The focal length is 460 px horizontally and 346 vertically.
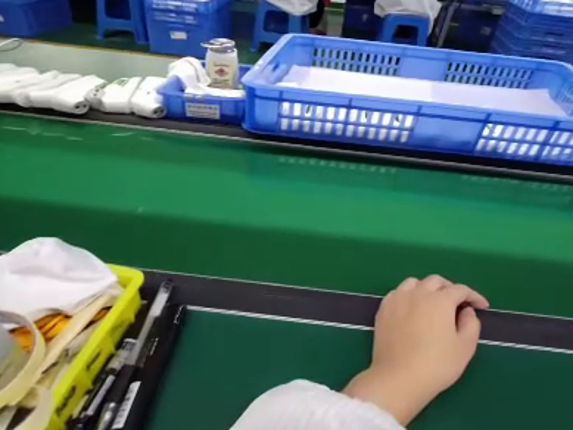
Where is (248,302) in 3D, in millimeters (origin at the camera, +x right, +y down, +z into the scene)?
(-28, 96, 425)

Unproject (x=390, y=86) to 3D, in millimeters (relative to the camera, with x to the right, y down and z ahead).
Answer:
(220, -354, 899)

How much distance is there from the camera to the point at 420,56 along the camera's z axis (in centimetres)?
88.6

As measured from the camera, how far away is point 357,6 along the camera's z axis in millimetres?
4028

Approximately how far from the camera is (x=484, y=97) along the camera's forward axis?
35.68 inches

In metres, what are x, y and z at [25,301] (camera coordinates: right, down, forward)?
(-0.173, 0.074, 0.353)

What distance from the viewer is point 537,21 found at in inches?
98.17

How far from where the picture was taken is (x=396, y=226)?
0.73m

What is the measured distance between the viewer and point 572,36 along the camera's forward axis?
2642 millimetres

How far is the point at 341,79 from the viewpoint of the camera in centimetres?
89.4

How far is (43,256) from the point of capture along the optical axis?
1.152 feet

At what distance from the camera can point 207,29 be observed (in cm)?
301.9
